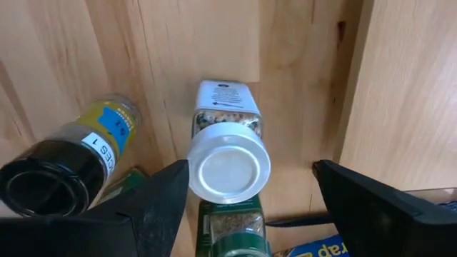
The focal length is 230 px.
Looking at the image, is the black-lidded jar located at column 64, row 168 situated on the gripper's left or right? Confirmed: left.
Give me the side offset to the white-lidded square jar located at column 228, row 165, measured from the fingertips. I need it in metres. Around 0.012 m left.
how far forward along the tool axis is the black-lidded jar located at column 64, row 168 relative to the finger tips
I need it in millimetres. Something like 11 mm.
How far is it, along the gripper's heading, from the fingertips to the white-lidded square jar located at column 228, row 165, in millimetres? 7 mm from the fingertips.
